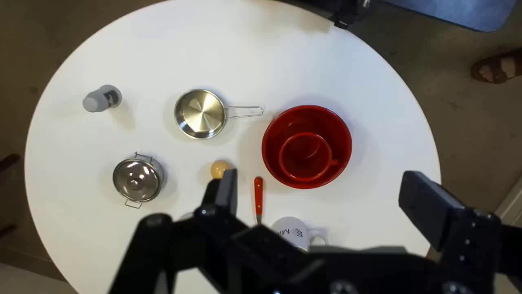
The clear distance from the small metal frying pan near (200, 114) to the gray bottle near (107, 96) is 10.5cm.
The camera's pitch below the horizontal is 69°.
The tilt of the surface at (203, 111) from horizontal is 1°.
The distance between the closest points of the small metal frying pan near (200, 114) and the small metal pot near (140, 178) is 8.7cm.
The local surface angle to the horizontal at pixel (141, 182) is 2°.
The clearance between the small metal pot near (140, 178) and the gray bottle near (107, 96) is 9.5cm.
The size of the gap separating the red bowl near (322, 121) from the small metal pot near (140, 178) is 21.1cm.
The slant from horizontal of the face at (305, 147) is 1°.
